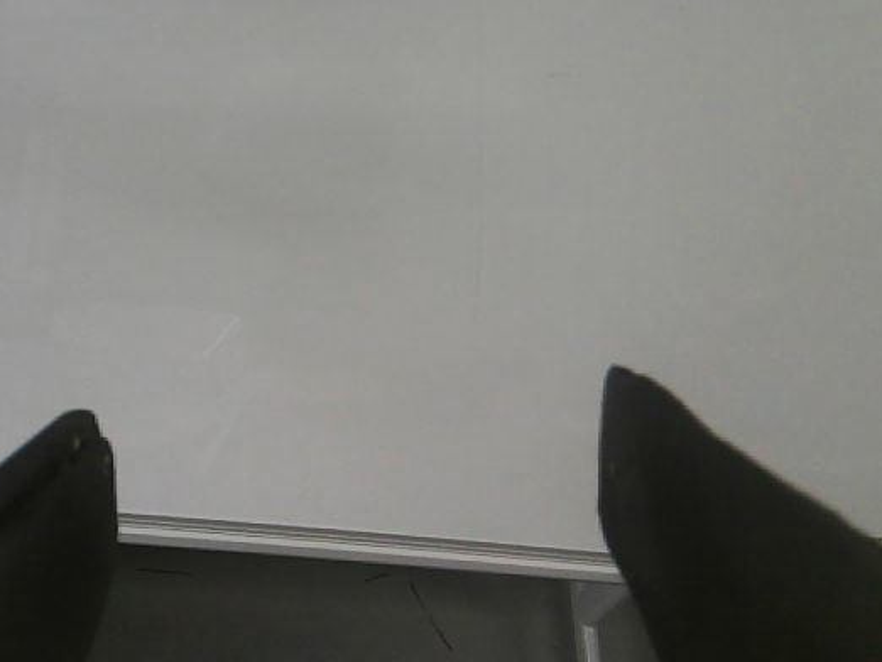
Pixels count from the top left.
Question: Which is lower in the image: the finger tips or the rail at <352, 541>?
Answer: the rail at <352, 541>

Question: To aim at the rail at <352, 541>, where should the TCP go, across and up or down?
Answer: left by 0.002 m / down by 0.232 m

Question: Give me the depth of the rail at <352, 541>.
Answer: 0.439 m

